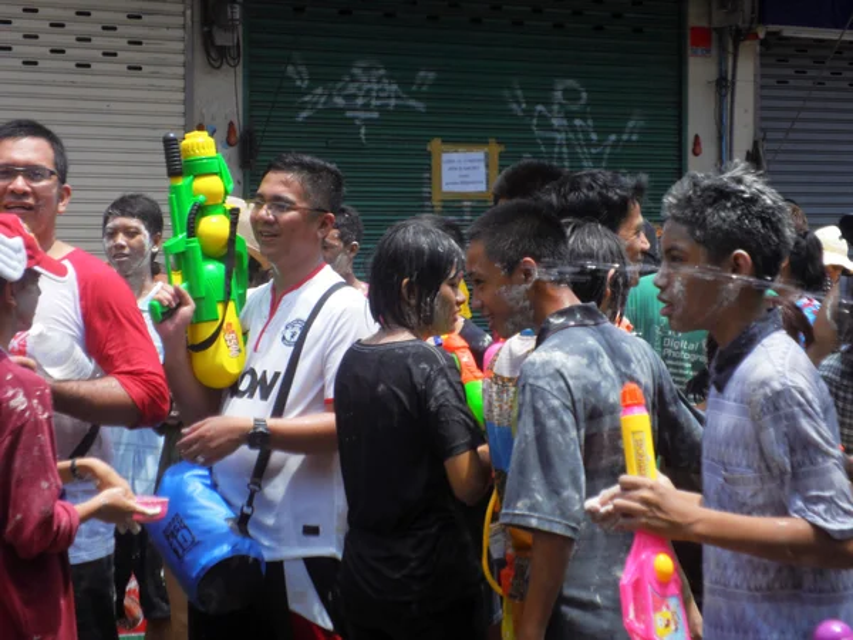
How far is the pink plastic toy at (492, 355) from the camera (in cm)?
457.4
